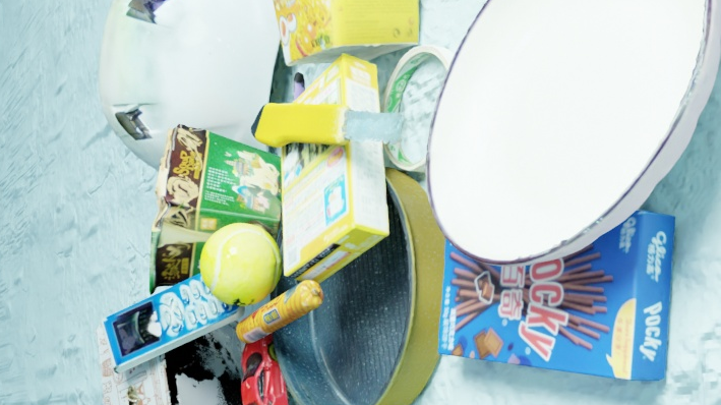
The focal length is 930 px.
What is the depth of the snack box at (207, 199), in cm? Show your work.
Edges: (181, 125), (181, 281)
Real span ≈ 13.4 cm
Apparent span = 281 − 125 = 156 px
Distance = focal length × real span / apparent span = 930 × 13.4 / 156 = 79.9 cm
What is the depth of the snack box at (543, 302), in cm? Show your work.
Edges: (442, 294), (670, 294)
Real span ≈ 12.9 cm
Apparent span = 670 − 442 = 228 px
Distance = focal length × real span / apparent span = 930 × 12.9 / 228 = 52.6 cm
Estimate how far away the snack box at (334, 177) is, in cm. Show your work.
Edges: (335, 59), (335, 272)
Real span ≈ 14.9 cm
Apparent span = 272 − 59 = 213 px
Distance = focal length × real span / apparent span = 930 × 14.9 / 213 = 65.1 cm
